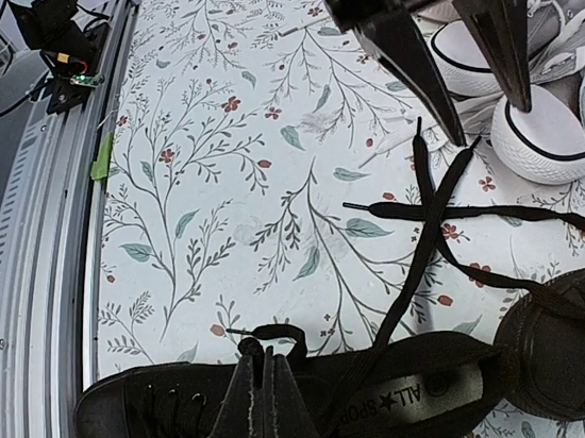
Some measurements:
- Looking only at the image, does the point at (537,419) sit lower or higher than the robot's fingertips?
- In the image, the point at (537,419) appears lower than the robot's fingertips.
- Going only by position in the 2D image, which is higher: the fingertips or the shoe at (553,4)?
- In the 2D image, the shoe at (553,4) appears higher than the fingertips.
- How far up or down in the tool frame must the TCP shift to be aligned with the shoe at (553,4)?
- You'd move 140 mm up.
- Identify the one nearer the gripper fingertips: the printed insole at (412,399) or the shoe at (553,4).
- That's the printed insole.
